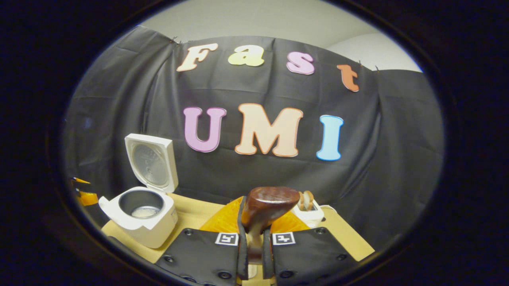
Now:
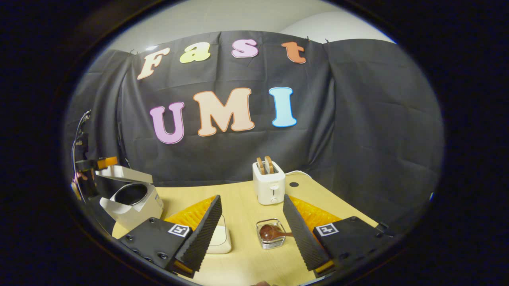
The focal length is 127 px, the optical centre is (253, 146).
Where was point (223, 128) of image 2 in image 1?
[264, 150]
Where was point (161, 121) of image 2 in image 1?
[194, 124]
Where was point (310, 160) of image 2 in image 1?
[340, 196]
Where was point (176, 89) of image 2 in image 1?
[219, 92]
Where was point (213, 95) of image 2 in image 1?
[262, 110]
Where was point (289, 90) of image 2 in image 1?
[340, 121]
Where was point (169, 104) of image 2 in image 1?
[209, 108]
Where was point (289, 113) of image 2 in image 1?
[335, 146]
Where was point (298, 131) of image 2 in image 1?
[339, 167]
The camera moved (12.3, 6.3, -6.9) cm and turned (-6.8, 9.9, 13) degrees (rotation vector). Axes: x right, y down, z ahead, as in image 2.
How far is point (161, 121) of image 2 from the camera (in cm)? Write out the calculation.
Same point in image 1: (194, 124)
Lens distortion: too large to triangulate
Depth ≈ 66.3 cm
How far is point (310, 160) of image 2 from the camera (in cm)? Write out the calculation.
Same point in image 1: (340, 196)
Lens distortion: too large to triangulate
Depth ≈ 86.5 cm
